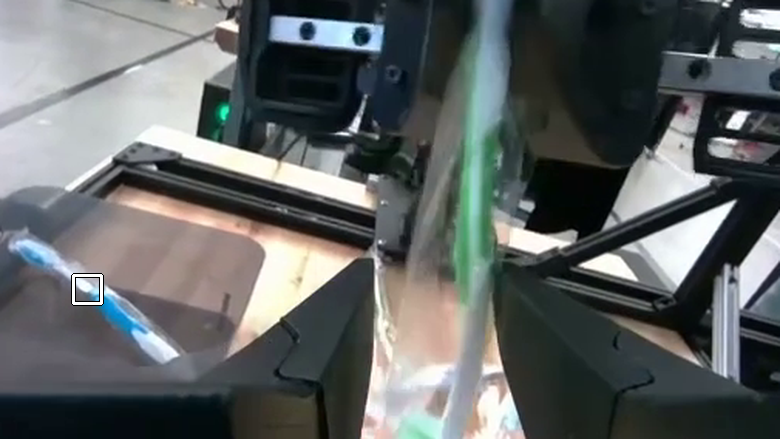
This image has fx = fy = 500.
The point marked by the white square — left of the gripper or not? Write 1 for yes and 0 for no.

1

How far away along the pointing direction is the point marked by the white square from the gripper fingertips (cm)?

Around 23.6 cm

